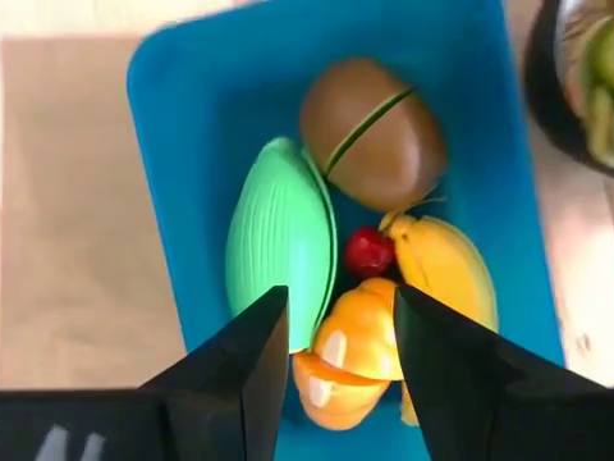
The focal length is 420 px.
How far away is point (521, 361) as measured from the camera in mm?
65

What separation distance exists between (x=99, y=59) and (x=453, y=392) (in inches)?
9.19

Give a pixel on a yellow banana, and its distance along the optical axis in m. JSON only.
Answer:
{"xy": [445, 261], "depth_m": 0.169}

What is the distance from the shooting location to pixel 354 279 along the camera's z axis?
20.0cm

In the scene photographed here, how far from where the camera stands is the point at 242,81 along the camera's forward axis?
0.593ft

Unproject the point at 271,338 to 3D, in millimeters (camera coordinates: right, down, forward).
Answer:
(-7, 20, 78)

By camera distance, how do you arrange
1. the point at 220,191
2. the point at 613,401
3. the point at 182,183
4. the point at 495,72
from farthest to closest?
1. the point at 220,191
2. the point at 182,183
3. the point at 495,72
4. the point at 613,401

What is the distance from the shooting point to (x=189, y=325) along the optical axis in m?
0.152

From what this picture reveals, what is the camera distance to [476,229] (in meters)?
0.182

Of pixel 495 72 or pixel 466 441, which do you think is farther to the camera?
pixel 495 72

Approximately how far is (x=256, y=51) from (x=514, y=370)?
14.2 cm

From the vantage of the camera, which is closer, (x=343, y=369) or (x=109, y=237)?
(x=343, y=369)

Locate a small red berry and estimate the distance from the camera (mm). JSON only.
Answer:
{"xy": [366, 250], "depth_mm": 184}

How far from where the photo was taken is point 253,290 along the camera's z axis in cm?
16.7

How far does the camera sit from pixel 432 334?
79 mm

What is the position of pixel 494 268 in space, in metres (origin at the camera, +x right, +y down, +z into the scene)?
(0.078, 0.016, 0.172)

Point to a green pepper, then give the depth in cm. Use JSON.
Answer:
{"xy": [279, 245], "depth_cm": 16.4}

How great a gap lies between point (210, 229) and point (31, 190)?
0.127 meters

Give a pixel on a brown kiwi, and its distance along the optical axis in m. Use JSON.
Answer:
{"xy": [375, 128], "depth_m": 0.150}

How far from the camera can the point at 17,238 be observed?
0.234 metres

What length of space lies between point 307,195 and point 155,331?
12.2 cm
